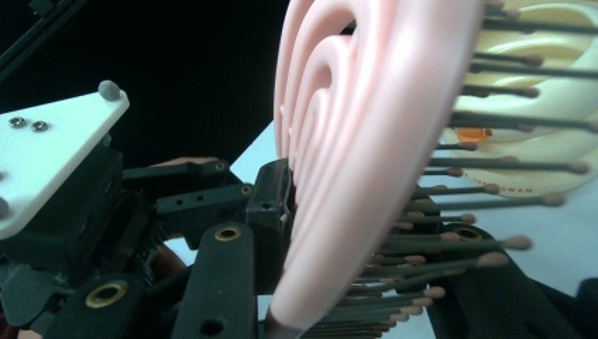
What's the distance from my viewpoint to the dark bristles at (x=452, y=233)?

Approximately 69 mm

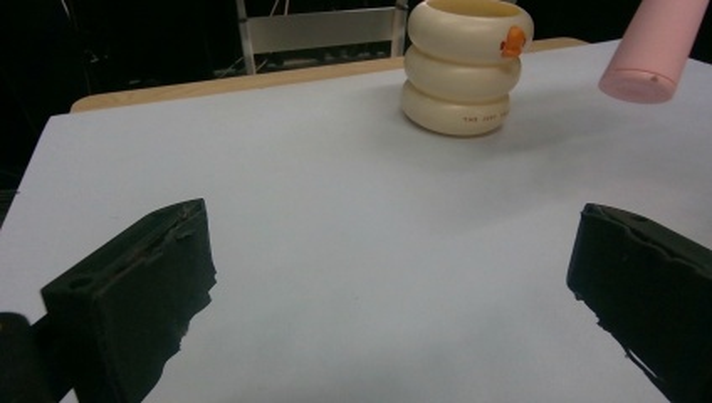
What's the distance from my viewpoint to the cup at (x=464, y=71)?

Approximately 292 mm

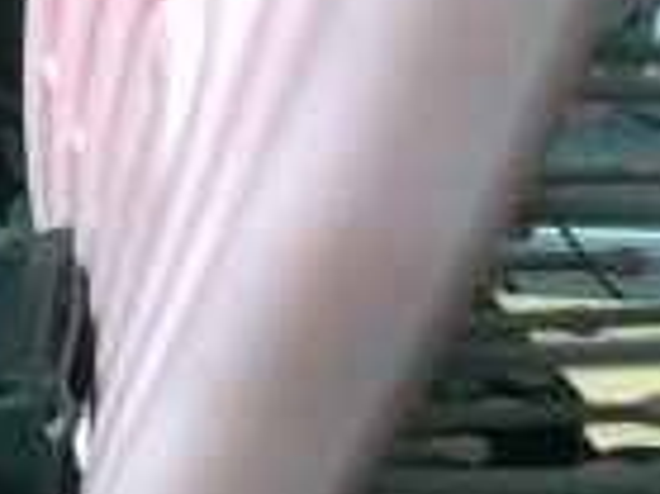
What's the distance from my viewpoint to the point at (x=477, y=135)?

Approximately 42 mm

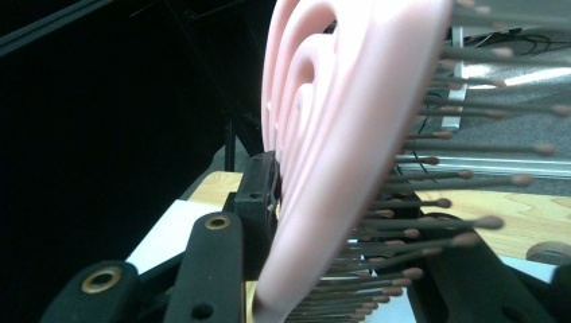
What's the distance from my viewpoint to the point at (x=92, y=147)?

Approximately 1006 mm

